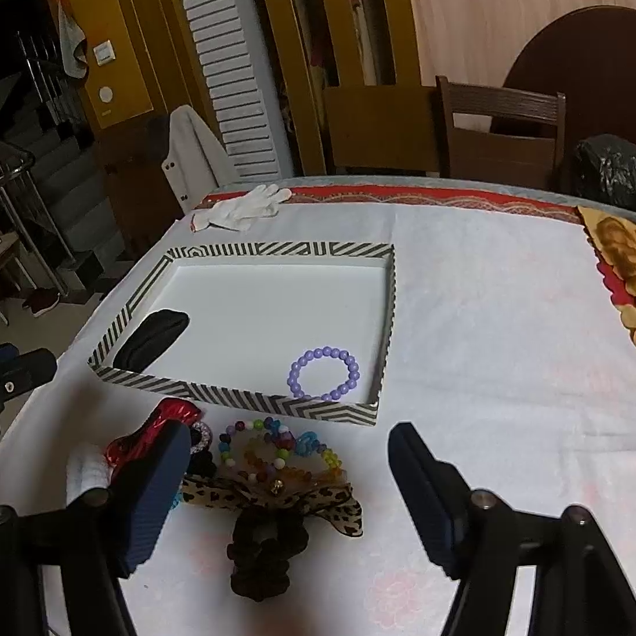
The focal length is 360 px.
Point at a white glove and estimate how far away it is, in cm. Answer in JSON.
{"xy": [235, 213], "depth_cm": 61.2}
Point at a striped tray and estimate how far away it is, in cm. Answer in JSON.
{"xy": [197, 391], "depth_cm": 33.2}
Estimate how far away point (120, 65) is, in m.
0.866
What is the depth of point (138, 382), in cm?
36.3
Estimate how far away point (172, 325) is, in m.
0.412
